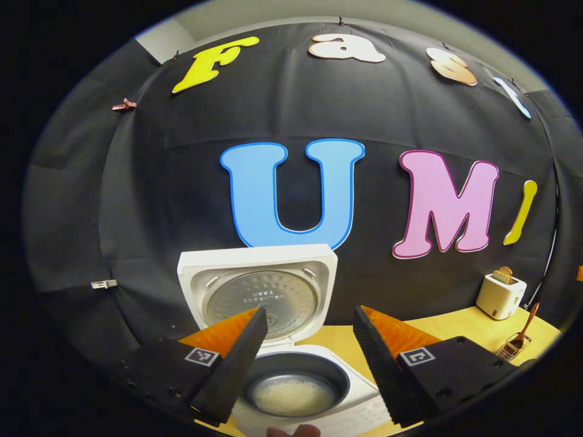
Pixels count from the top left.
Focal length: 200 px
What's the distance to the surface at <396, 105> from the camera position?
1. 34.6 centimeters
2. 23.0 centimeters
1
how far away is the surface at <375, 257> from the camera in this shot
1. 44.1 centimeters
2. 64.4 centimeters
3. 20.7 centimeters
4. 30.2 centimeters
1
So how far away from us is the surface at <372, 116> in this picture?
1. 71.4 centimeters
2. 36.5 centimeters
2
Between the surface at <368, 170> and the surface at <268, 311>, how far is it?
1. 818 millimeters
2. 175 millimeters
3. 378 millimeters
3
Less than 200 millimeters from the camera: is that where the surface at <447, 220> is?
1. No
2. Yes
1
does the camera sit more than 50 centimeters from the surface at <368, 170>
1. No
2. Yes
1
